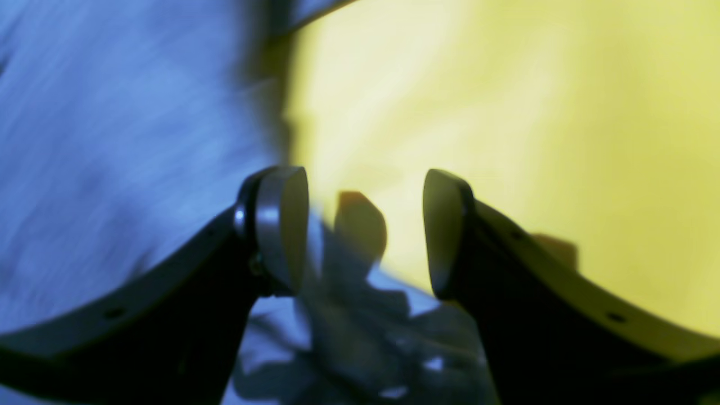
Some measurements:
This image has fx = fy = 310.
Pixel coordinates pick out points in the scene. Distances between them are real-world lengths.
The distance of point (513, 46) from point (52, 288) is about 0.28 m.
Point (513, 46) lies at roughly 0.15 m from the camera.
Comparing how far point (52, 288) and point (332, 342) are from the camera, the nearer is point (332, 342).
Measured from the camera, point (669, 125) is 0.14 m away.
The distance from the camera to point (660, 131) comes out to 0.14 m.
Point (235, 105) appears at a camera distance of 0.17 m.
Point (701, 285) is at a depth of 0.14 m.
